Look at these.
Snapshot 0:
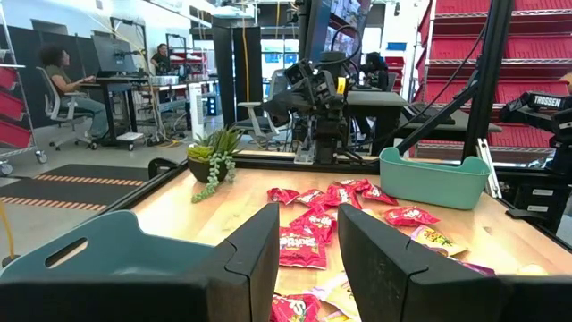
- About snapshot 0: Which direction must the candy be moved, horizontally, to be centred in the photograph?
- left
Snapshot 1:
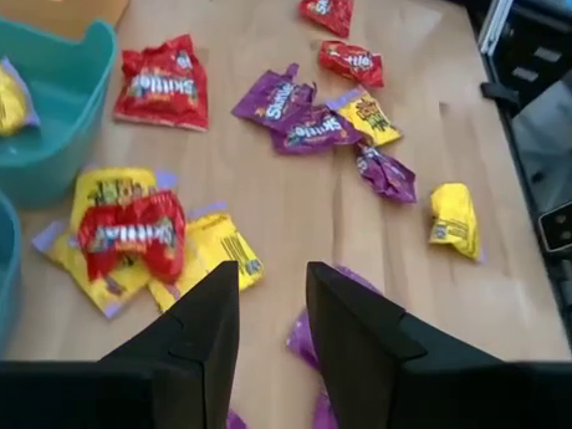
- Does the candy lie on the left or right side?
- left
